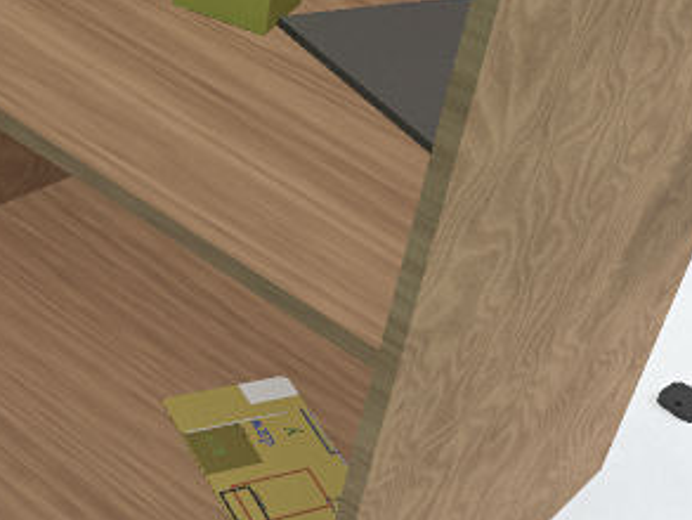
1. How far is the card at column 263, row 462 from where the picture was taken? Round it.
Roughly 19 in.
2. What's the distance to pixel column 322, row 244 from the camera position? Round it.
Roughly 13 in.
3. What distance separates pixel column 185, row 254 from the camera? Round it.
Roughly 23 in.
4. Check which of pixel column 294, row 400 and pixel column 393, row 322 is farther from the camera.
Pixel column 294, row 400.
